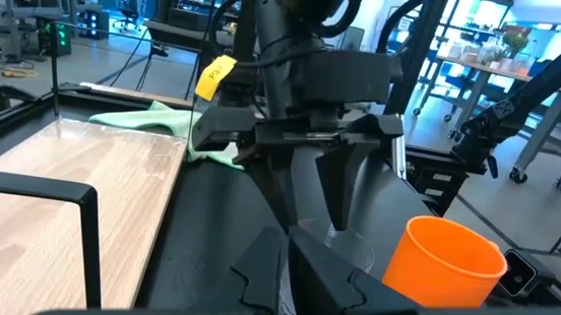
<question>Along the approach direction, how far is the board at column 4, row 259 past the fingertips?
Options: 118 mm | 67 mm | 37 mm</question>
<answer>118 mm</answer>
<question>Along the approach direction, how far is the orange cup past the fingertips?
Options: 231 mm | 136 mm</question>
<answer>136 mm</answer>
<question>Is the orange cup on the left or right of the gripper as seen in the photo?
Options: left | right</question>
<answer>right</answer>
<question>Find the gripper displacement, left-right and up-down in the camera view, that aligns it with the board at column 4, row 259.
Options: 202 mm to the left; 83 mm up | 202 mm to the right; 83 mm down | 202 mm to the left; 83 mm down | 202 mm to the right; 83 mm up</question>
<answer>202 mm to the left; 83 mm down</answer>
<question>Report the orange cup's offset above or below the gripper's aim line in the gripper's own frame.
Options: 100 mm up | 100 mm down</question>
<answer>100 mm down</answer>
